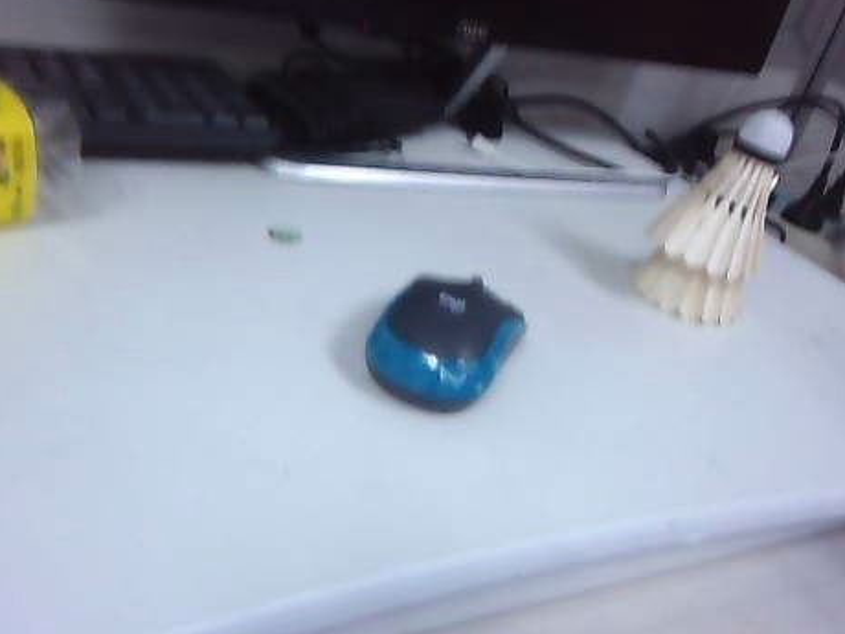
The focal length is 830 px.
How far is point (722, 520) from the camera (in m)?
0.333
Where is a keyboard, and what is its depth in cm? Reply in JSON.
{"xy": [140, 107], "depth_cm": 47.3}
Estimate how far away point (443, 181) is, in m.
0.556
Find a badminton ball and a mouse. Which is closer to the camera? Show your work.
Badminton ball: at (706, 236), depth ≈ 45.1 cm
Mouse: at (441, 340), depth ≈ 33.1 cm
Compare the depths: 33.1 < 45.1
Answer: mouse
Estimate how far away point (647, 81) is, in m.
0.783
